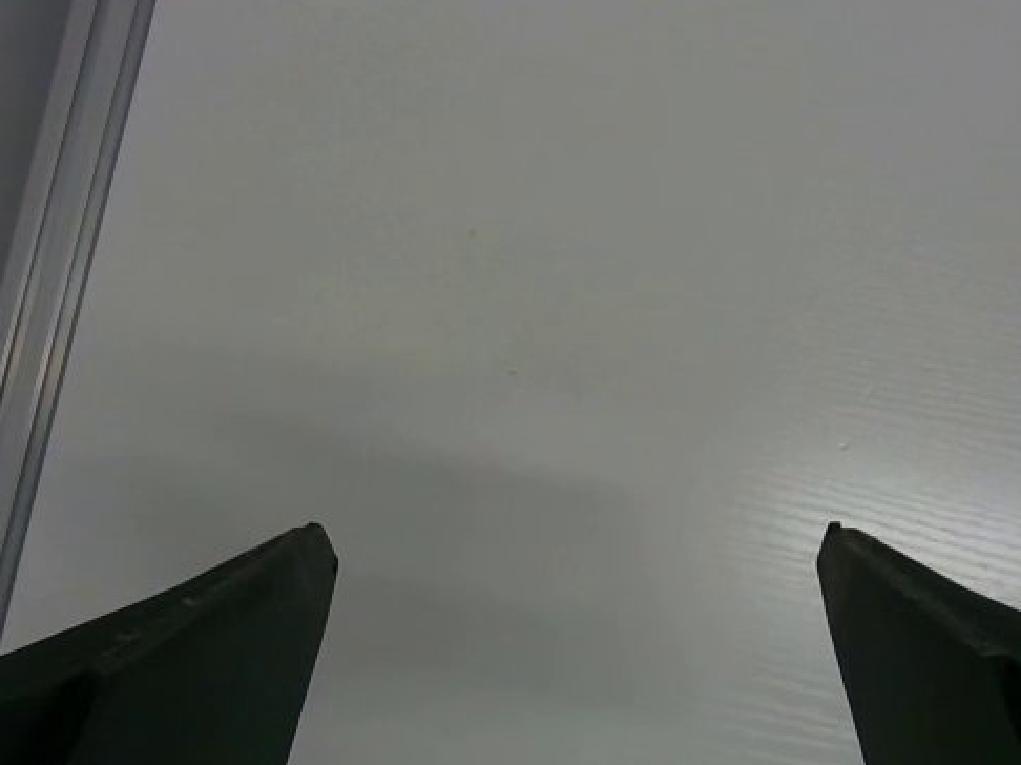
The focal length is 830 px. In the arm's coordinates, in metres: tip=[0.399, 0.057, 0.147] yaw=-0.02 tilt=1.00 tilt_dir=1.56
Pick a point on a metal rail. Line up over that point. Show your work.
Metal rail: pixel (34, 318)
Going straight down, the gripper lands at: (596, 550)
Gap right in the image ≈ -0.209 m
Gap up in the image ≈ 0.088 m
Image right, in the arm's axes = (cos(yaw), sin(yaw)) = (cos(-0.02), sin(-0.02)) = (1.000, -0.020)
Image up, in the arm's axes = (-sin(yaw), cos(yaw)) = (0.020, 1.000)
Move = gap right * image right + gap up * image up = -0.209 * (1.000, -0.020) + 0.088 * (0.020, 1.000) = (-0.207, 0.092) m
Goal = tip + move = (0.399, 0.057) + (-0.207, 0.092) = (0.192, 0.149) m
Distance to move = sqrt((-0.207)^2 + 0.092^2) = 0.227 m
Lined up to begin with (within 0.02 m)? 0.227 >= 0.02, so no
